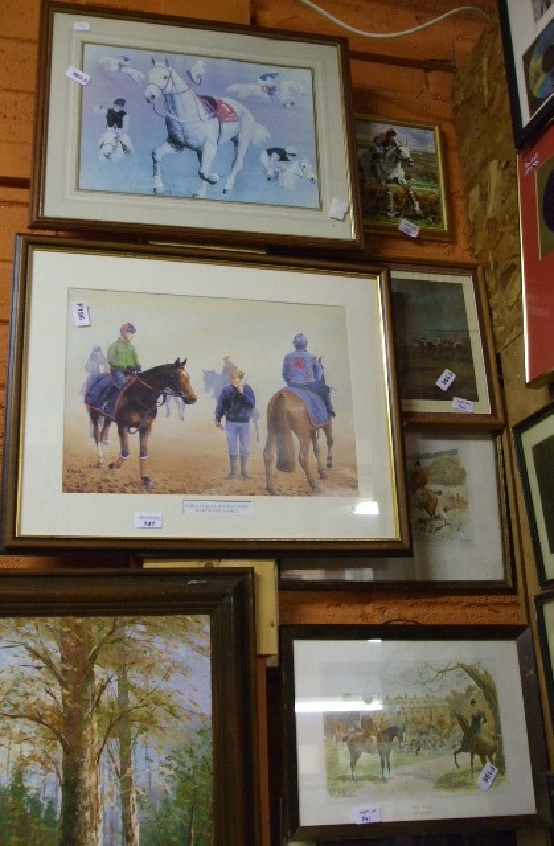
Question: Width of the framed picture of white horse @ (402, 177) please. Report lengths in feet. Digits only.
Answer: 0.4

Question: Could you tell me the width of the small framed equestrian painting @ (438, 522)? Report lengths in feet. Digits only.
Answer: 1.0

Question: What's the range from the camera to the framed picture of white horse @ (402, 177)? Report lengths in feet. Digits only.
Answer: 6.6

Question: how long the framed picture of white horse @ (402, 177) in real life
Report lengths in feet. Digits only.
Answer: 0.6

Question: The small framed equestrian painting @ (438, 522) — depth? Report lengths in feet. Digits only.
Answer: 6.0

